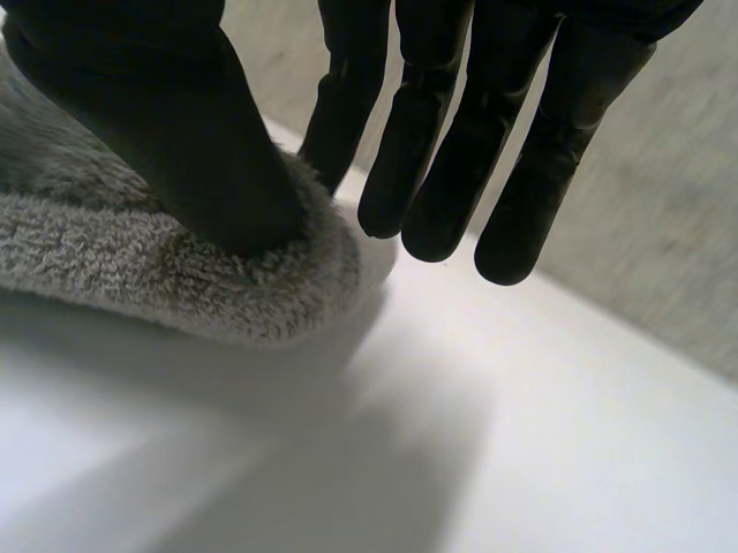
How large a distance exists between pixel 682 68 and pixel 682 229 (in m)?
0.179

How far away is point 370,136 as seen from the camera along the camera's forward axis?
2.227 ft

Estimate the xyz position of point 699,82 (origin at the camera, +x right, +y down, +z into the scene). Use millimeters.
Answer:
(367, -209, 494)

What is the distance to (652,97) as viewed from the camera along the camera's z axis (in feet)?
1.691

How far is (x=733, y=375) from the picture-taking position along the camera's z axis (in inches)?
20.63

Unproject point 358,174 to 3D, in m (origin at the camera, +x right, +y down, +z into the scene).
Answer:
(-0.010, -0.146, 0.679)

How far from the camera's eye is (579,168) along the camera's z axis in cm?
56.0

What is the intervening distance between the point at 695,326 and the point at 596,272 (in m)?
0.124

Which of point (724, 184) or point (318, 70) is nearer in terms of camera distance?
point (724, 184)

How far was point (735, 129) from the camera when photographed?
1.597 ft

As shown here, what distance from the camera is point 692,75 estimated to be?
0.496 meters

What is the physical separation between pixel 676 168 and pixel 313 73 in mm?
513

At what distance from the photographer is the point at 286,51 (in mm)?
719

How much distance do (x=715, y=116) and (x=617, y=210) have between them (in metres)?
0.134

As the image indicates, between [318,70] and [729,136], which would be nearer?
[729,136]

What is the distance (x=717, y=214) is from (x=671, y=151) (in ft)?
0.286

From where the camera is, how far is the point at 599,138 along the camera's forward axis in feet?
1.788

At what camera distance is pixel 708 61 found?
1.600ft

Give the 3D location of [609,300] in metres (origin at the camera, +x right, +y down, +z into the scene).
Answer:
(0.308, 0.035, 0.569)

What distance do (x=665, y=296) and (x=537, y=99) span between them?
0.942 ft
